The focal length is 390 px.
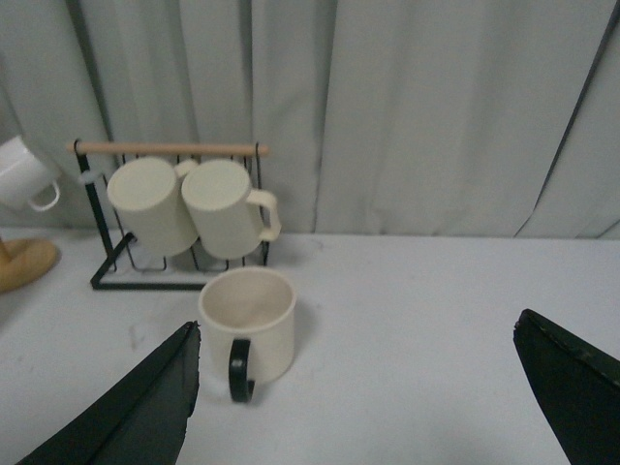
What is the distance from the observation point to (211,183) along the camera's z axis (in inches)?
16.58

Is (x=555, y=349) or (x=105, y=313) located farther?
(x=105, y=313)

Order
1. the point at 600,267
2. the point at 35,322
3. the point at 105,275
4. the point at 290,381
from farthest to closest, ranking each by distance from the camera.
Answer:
the point at 600,267 → the point at 105,275 → the point at 35,322 → the point at 290,381

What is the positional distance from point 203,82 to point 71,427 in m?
0.474

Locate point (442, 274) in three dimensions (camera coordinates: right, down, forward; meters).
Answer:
(0.190, 0.054, 0.554)

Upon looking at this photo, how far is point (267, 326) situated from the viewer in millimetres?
344

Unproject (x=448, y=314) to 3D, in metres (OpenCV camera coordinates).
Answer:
(0.174, 0.098, 0.486)

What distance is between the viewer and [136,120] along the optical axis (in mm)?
524

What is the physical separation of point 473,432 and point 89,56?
60.4cm

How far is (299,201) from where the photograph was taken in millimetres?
589

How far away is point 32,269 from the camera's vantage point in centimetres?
52.5

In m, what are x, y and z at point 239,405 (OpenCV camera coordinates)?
(-0.068, 0.162, 0.369)

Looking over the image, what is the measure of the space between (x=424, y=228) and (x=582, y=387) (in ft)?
1.865

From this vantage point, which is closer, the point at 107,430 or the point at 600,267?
the point at 107,430

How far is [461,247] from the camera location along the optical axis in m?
0.615

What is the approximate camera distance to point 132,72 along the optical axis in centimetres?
45.9

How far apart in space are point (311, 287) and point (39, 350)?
0.322 meters

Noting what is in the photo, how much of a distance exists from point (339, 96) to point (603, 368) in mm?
453

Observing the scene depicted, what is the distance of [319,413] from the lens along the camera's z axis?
366 millimetres

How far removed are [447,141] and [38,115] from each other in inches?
21.40

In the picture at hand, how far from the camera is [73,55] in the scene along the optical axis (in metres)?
0.461

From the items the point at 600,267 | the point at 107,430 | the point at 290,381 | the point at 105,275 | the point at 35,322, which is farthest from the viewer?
the point at 600,267

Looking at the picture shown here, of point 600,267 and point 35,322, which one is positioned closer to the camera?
point 35,322
